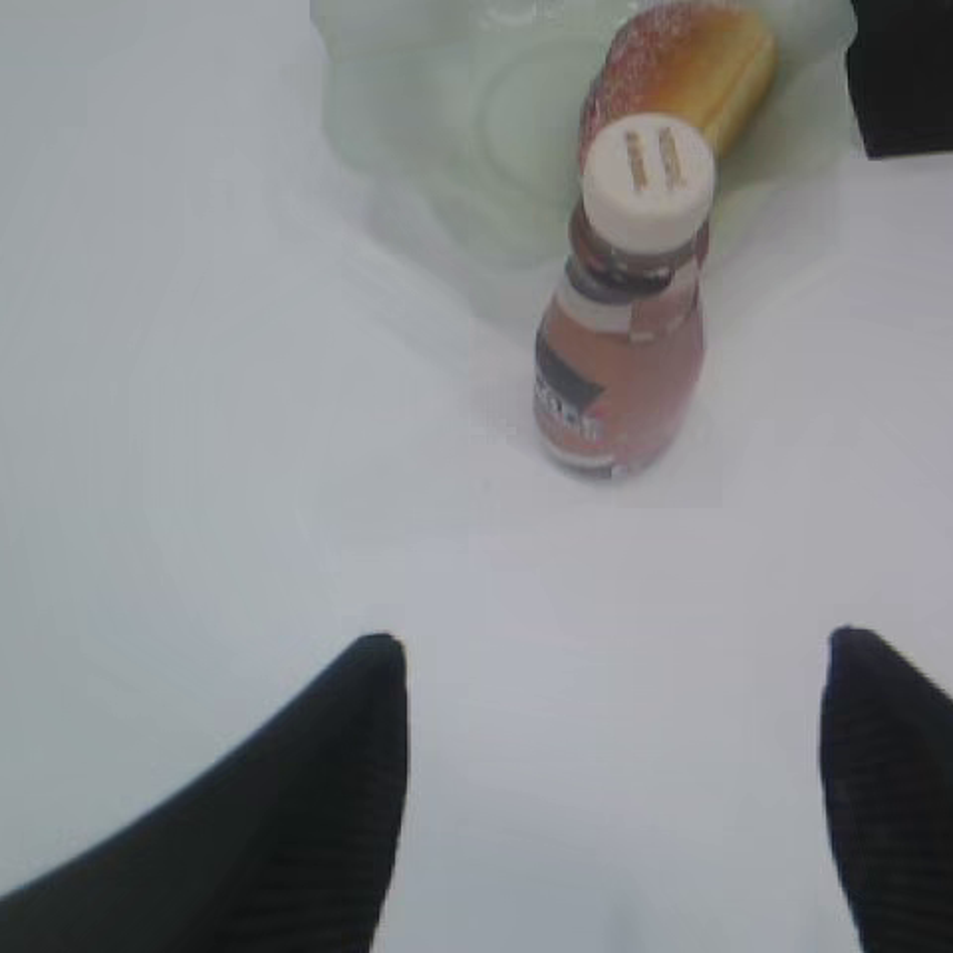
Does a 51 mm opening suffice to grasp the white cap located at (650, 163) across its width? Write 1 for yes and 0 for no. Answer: 1
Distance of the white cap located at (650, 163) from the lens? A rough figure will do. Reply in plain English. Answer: 233 mm or so.
